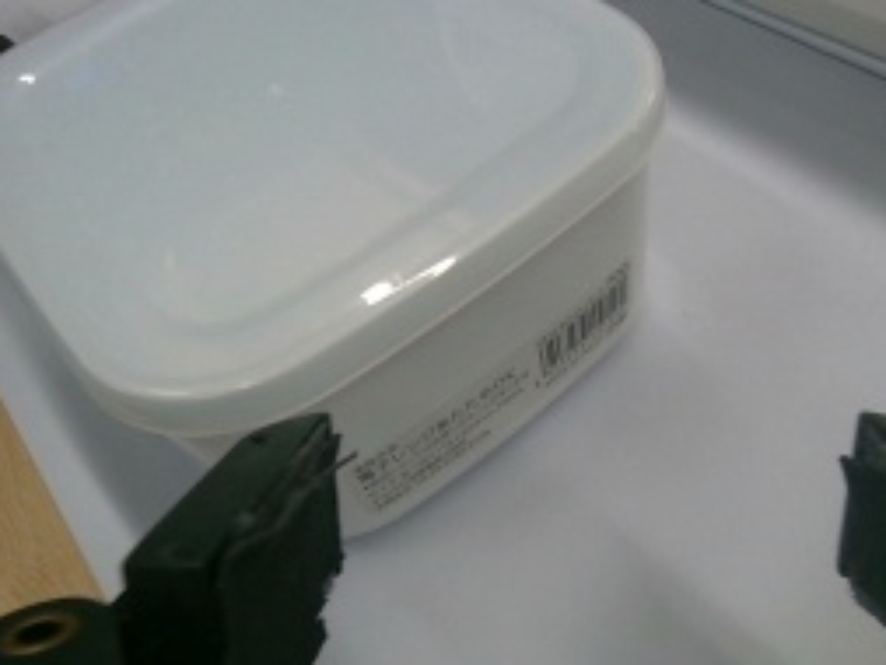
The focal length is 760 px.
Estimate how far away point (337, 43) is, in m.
0.149
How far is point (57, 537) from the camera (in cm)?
17.9
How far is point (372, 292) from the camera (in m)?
0.115
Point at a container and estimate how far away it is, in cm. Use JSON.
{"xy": [313, 211], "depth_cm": 12.6}
